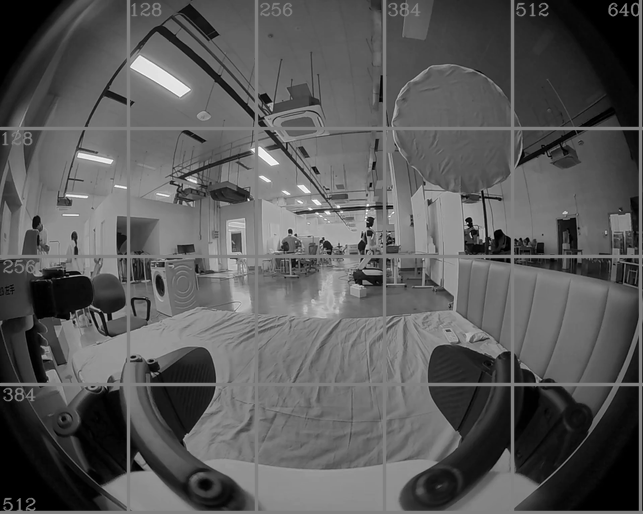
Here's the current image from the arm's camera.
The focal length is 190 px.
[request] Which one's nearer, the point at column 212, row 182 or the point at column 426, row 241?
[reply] Looks like the point at column 426, row 241.
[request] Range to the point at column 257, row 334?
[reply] 94cm, roughly.
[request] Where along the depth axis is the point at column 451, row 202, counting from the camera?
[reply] 246cm or so.
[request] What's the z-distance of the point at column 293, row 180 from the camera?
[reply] About 810cm from the camera.
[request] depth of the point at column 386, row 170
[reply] Depth: 690cm.
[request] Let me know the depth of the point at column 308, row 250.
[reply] Looks like 684cm.
